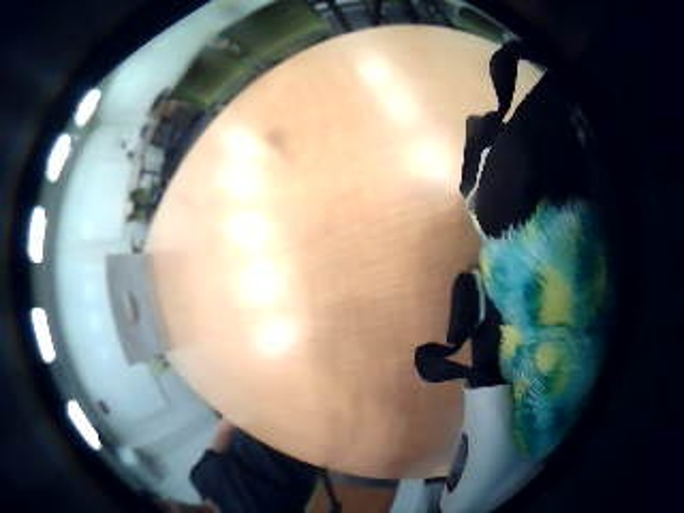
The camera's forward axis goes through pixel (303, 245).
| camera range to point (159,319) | 0.37 m. |
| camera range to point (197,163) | 0.18 m. |
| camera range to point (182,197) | 0.20 m. |
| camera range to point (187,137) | 2.12 m. |
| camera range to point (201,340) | 0.19 m. |
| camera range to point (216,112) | 0.91 m. |
